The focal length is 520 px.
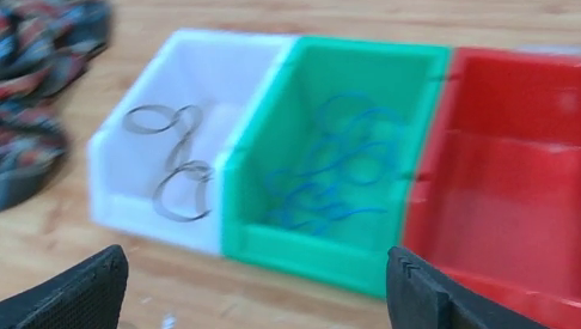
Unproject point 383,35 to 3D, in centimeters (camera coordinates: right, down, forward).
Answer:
(9.3, -13.0, 52.9)

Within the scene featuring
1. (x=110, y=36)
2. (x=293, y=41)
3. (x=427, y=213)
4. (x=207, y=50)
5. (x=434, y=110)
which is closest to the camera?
(x=427, y=213)

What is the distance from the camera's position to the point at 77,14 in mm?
618

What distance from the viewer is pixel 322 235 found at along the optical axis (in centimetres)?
38.5

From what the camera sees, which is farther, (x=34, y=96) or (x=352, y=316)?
(x=34, y=96)

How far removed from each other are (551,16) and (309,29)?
0.23 m

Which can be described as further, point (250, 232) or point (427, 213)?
point (250, 232)

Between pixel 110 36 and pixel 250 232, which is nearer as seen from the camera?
pixel 250 232

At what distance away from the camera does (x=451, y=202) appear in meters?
0.38

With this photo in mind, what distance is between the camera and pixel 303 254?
1.092 feet

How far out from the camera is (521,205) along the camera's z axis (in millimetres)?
368

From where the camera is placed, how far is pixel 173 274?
0.39 meters

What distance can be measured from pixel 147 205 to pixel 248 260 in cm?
9.0

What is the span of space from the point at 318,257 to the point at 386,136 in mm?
149

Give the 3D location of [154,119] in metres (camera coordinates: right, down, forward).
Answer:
(-0.116, -0.039, 0.441)

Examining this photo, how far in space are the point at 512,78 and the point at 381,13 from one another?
22.0cm

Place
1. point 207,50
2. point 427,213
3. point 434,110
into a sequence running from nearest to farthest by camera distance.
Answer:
point 427,213 < point 434,110 < point 207,50

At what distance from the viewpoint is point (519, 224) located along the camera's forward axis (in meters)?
0.36

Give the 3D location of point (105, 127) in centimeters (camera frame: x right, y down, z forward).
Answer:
(-14.4, -2.9, 39.8)

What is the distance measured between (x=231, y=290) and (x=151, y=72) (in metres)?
0.20

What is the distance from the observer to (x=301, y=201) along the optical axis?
1.338 ft

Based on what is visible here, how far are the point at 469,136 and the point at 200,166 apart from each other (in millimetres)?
228

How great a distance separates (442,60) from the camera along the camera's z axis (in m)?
0.37
